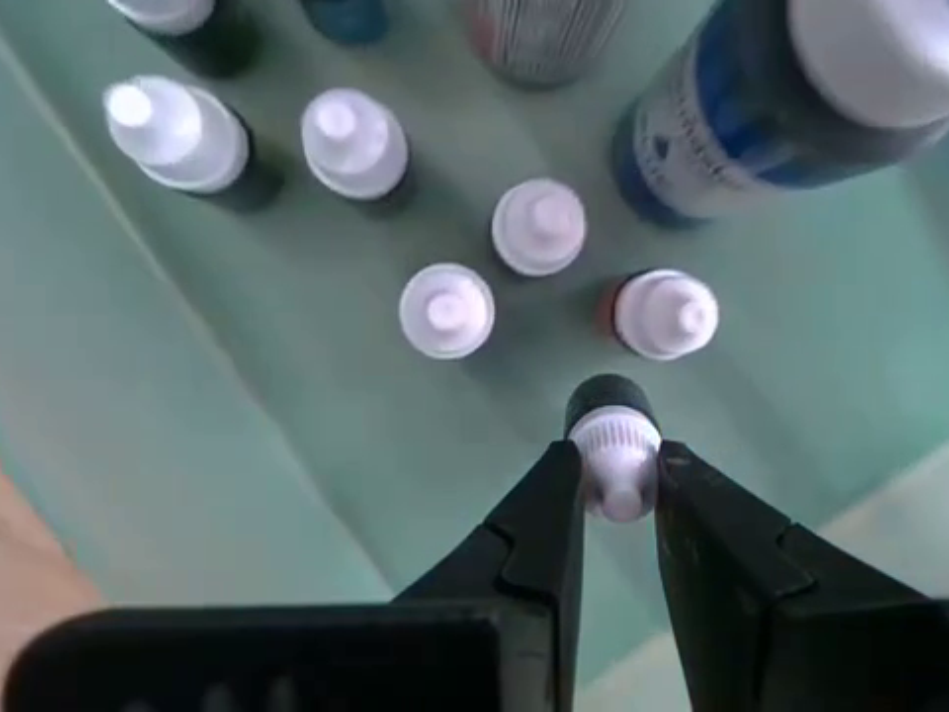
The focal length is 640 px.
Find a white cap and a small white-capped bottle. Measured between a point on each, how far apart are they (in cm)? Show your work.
White cap: at (540, 216), depth ~ 12.7 cm
Small white-capped bottle: at (176, 129), depth ~ 10.8 cm
Offset in the image plane ~ 6.2 cm
Depth offset = 12.7 - 10.8 = 1.9 cm
Total distance = sqrt(offset in the image plane**2 + depth offset**2) = sqrt(6.2**2 + 1.9**2) = 6.5 cm
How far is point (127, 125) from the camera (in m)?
0.11
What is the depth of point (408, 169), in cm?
15.9
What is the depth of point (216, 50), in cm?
13.9
